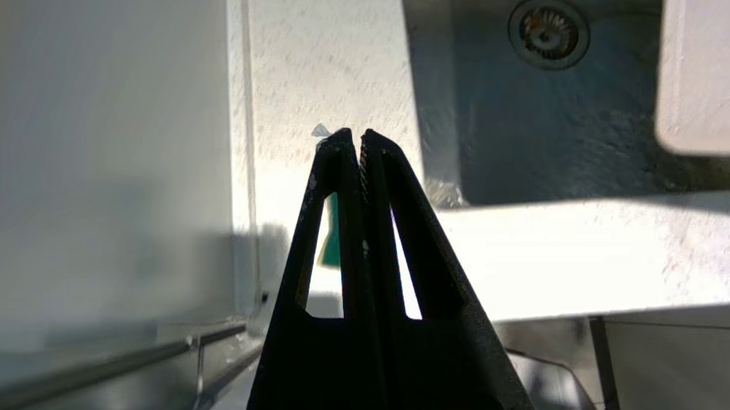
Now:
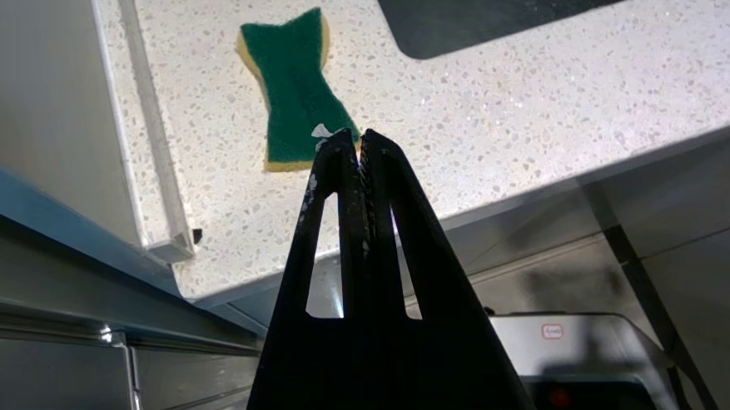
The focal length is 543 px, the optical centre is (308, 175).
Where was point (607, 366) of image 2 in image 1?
[544, 405]
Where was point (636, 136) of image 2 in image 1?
[564, 302]
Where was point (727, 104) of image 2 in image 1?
[632, 295]
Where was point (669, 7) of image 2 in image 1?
[620, 214]
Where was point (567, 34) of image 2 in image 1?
[542, 217]
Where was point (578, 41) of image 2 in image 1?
[548, 224]
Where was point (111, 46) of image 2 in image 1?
[236, 167]
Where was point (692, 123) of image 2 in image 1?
[604, 303]
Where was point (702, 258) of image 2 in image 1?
[651, 339]
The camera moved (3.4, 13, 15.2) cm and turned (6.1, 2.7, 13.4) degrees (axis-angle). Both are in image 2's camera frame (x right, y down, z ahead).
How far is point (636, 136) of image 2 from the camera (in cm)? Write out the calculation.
Same point in image 1: (564, 302)
Lens distortion: small
Corrected for the turn = (564, 302) rotated by (-6.1, -2.7, -13.4) degrees = (568, 300)
Disparity in y = 300 - 136 = 164 px
Pixels from centre = 300 - 175 = 125 px
Depth = (focal length · move down - pixels from centre · move ahead) / disparity = (543 · 13 - 125 · 15.2) / 164 = (7059 - 1900) / 164 = 5159 / 164 = 31.5 cm
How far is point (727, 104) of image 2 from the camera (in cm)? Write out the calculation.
Same point in image 1: (632, 295)
Lens distortion: too large to triangulate
Depth ≈ 31.9 cm
